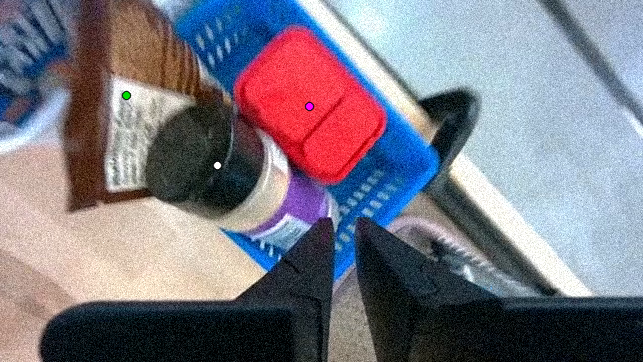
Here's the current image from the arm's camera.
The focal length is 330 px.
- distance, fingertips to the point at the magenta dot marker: 2.6 in
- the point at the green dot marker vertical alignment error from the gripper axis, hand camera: up 1.7 in
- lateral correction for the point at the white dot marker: left
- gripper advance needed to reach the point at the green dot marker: 0.5 in
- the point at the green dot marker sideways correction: left 2.9 in
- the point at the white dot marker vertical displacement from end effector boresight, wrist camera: up 0.8 in
